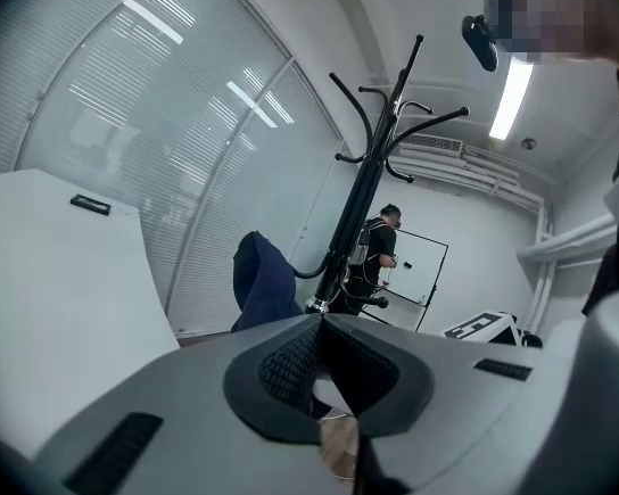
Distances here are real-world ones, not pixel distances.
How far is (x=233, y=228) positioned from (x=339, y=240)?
3.398 feet

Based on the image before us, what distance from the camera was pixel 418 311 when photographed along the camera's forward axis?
2033mm

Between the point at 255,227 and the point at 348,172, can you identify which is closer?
the point at 255,227

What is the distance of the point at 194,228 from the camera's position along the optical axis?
3.157ft

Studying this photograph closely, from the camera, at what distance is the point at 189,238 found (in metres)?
0.961

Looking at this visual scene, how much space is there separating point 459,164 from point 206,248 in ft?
9.573

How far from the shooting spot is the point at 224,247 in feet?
3.889

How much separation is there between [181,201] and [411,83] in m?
2.569

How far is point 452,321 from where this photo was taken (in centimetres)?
185.3

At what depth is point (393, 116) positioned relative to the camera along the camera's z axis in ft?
0.743

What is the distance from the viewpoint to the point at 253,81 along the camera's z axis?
0.800 metres

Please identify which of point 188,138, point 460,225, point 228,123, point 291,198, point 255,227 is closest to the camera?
point 188,138

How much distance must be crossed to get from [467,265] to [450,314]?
73.0 centimetres

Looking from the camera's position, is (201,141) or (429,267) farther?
(429,267)

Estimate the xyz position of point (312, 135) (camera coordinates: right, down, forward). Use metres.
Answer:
(0.013, -1.016, 1.378)

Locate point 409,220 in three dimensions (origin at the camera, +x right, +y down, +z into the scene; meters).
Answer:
(1.513, -0.398, 2.340)

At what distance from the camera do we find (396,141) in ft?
1.069

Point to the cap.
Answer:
(261, 277)
